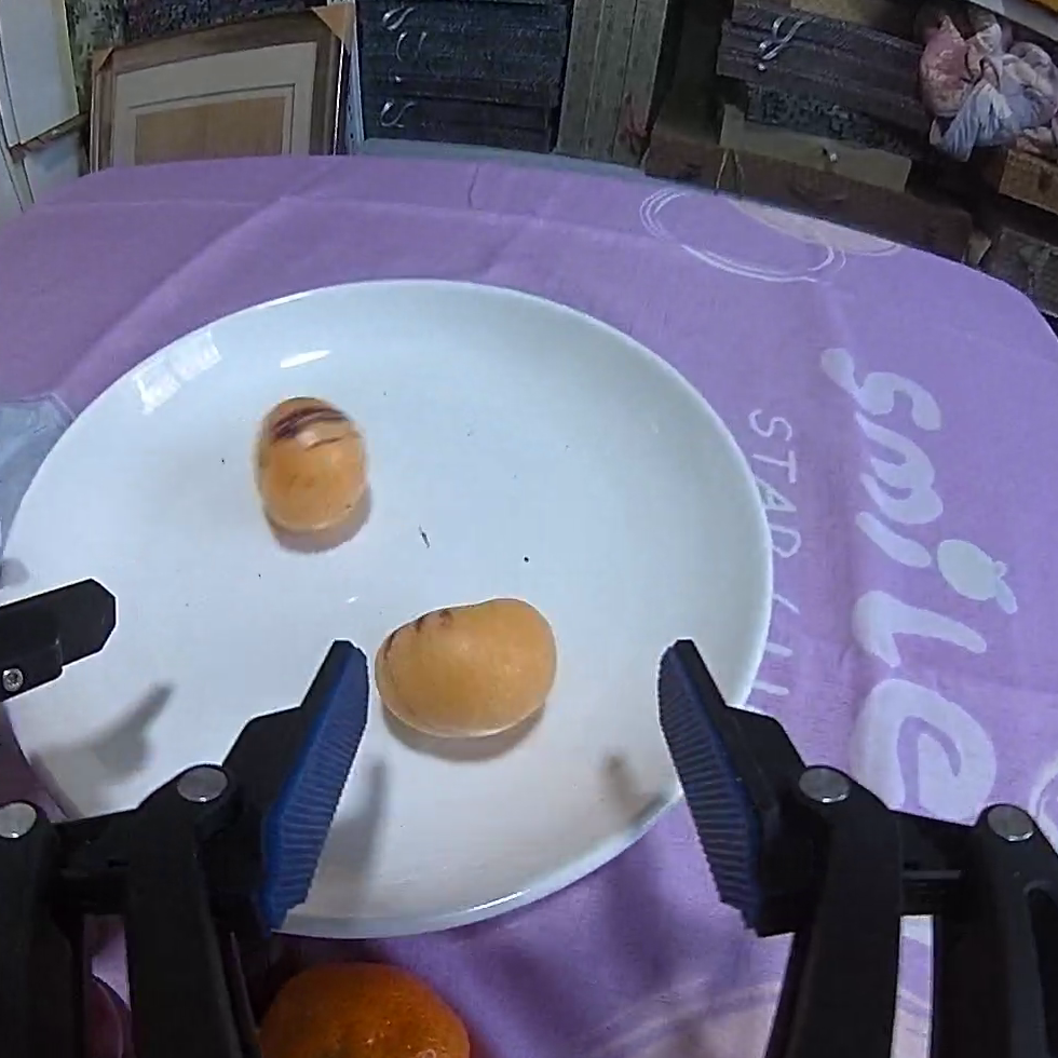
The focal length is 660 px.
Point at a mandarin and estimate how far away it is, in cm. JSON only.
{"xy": [366, 1052], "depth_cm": 9.5}
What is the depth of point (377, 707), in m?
0.181
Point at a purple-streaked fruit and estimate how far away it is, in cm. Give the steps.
Location: (465, 665)
Edges: (456, 605), (480, 737)
Apparent size = √((480 − 456)² + (737 − 605)²) = 134 px
Physical size ≈ 3.4 cm
Distance = focal length × physical size / apparent size = 660 × 3.4 / 134 = 16.7 cm
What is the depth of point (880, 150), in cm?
89.9
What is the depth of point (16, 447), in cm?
26.3
